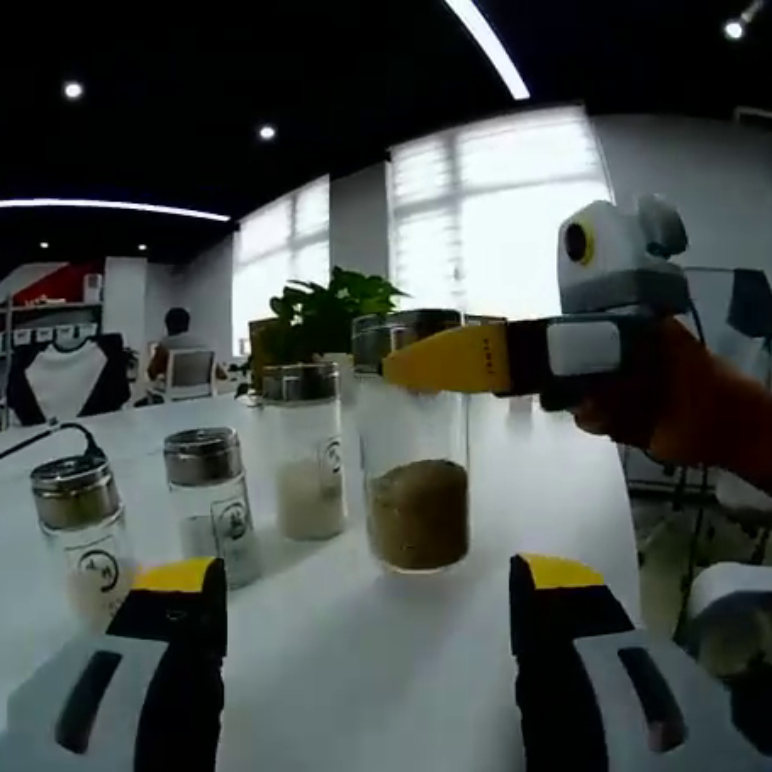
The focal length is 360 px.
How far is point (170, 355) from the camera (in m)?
2.277
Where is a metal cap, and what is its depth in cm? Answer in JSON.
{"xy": [202, 457], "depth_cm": 16.6}
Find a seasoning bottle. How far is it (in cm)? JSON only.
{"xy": [301, 394], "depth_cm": 22.6}
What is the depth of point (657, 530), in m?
1.234
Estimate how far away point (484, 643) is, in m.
0.130
